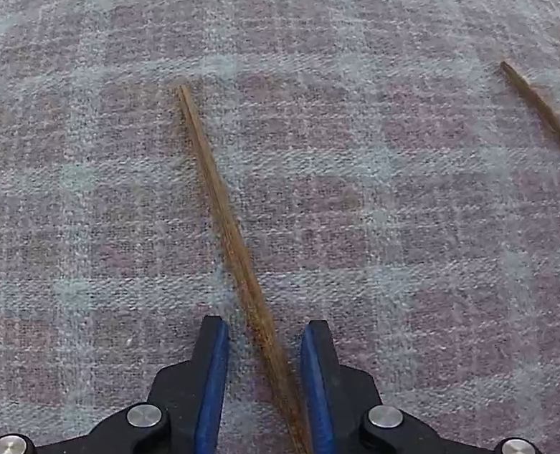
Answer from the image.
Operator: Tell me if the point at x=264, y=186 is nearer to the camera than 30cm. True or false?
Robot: true
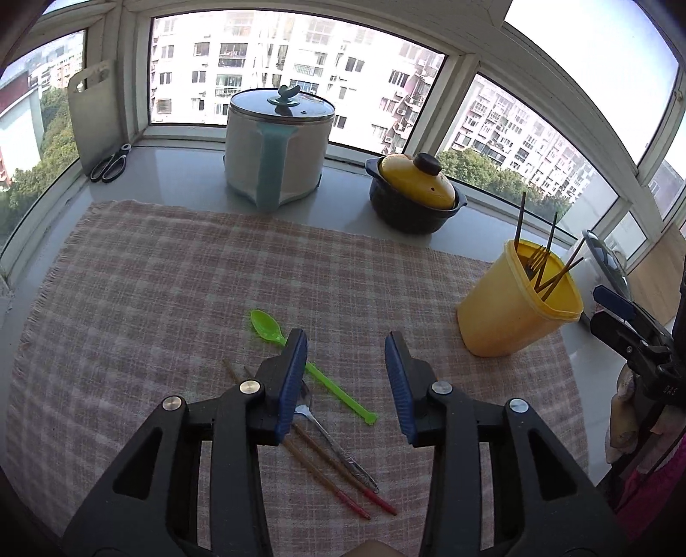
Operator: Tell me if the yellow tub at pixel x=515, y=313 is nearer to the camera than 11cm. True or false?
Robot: false
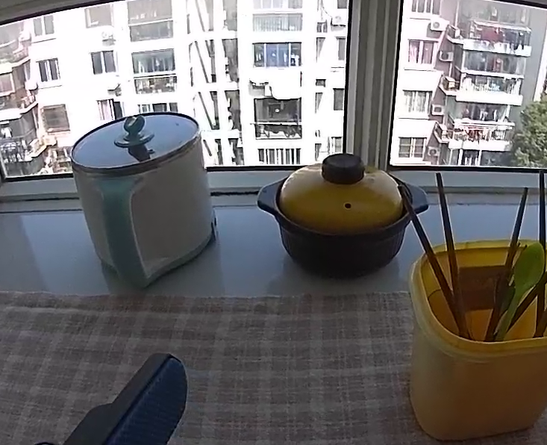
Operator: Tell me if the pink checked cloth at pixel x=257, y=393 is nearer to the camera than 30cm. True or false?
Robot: false
